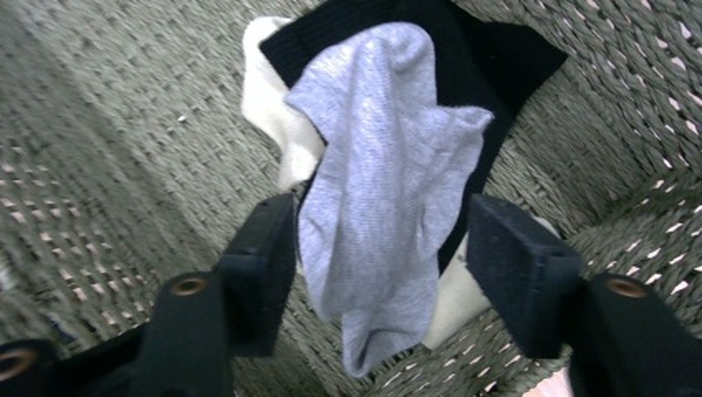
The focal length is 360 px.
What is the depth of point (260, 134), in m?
0.202
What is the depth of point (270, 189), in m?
0.203
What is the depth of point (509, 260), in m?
0.081
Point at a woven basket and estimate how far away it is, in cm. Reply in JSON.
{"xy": [138, 162], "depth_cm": 20.8}
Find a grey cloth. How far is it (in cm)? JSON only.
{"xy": [378, 212], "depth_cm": 13.6}
